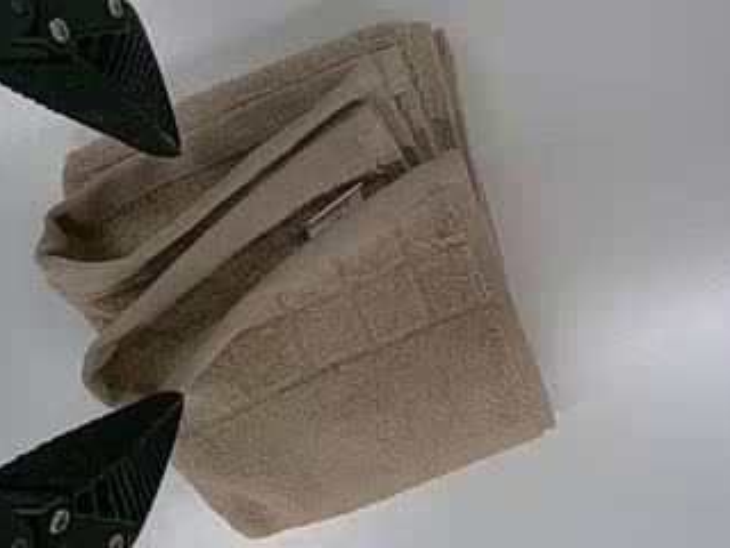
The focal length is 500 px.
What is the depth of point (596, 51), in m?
0.230
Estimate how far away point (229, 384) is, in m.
0.231
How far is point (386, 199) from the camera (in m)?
0.215
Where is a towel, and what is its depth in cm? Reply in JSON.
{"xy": [274, 263], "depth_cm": 21.9}
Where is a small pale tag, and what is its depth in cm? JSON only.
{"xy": [345, 204], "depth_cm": 21.9}
